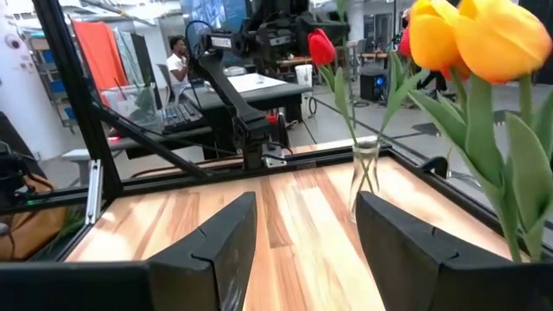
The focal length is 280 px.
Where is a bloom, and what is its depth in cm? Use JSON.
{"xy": [321, 47], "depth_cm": 39.6}
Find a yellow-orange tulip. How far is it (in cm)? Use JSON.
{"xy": [433, 17], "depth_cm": 14.7}
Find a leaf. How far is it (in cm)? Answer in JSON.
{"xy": [480, 147], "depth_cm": 17.6}
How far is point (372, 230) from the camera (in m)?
0.09
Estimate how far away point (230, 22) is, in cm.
104.2
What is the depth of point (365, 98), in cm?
539.1
